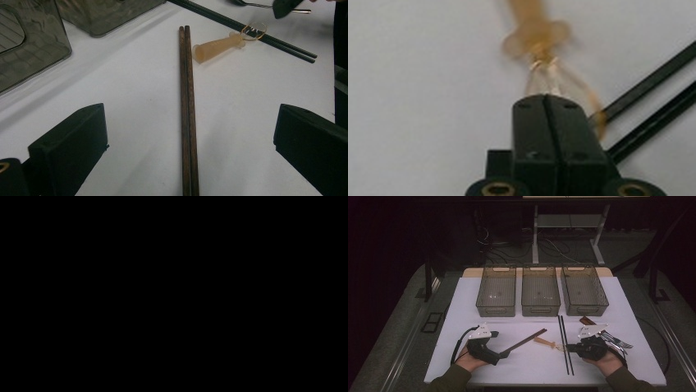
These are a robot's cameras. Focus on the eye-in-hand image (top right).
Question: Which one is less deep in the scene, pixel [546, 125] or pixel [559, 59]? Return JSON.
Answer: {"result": "pixel [546, 125]"}

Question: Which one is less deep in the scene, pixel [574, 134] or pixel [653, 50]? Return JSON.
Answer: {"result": "pixel [574, 134]"}

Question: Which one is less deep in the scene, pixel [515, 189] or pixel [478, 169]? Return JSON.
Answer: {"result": "pixel [515, 189]"}

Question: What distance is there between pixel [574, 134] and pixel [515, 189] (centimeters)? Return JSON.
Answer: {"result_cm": 2.0}

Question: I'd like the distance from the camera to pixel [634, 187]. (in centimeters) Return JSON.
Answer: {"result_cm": 7.1}

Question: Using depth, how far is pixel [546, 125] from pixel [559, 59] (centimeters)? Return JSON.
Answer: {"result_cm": 7.4}

